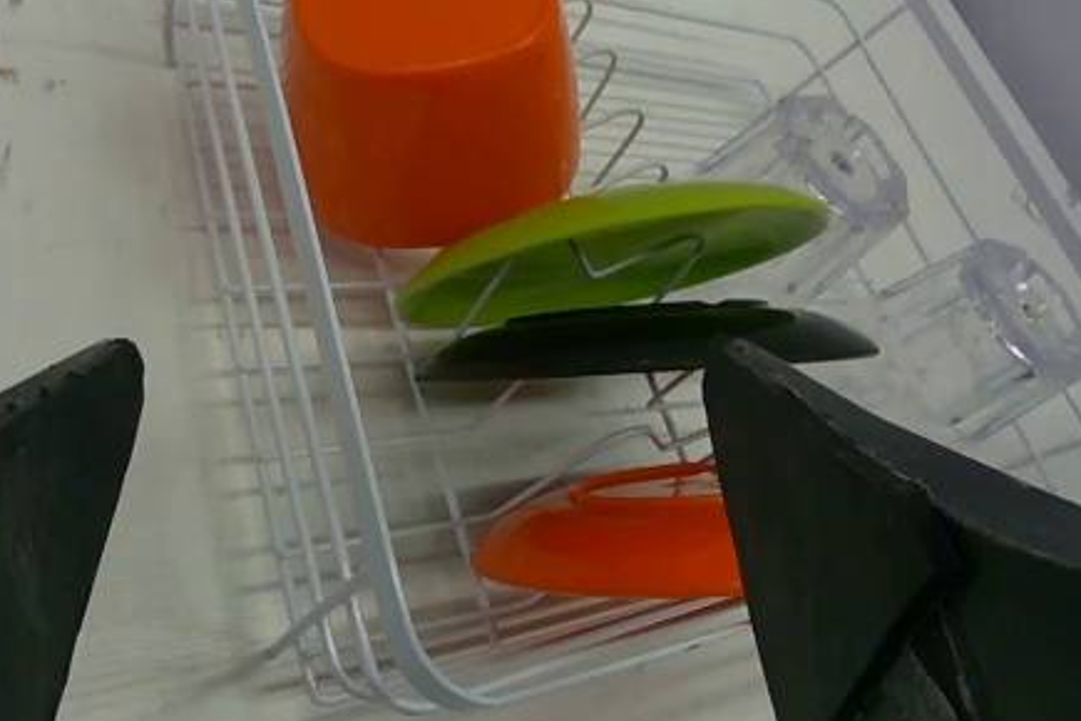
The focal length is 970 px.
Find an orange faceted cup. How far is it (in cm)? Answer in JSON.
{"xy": [431, 78], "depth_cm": 29.5}
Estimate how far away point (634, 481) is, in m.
0.338
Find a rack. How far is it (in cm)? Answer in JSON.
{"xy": [711, 3], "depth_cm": 65.1}
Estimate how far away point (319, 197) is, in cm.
33.0
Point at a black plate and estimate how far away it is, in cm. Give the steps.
Pixel: (617, 339)
Edge pixels: (439, 351), (848, 325)
Size in the image = √((848 - 439)² + (351 - 325)²) = 410 px
Actual size ≈ 13.0 cm
Depth = focal length · actual size / size in the image = 970 · 13.0 / 410 = 30.8 cm
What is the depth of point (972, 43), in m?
0.857
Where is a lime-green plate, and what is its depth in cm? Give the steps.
Pixel: (545, 249)
Edge pixels: (407, 286), (824, 207)
Size in the image = √((824 - 407)² + (286 - 207)²) = 424 px
Actual size ≈ 13.6 cm
Depth = focal length · actual size / size in the image = 970 · 13.6 / 424 = 31.1 cm
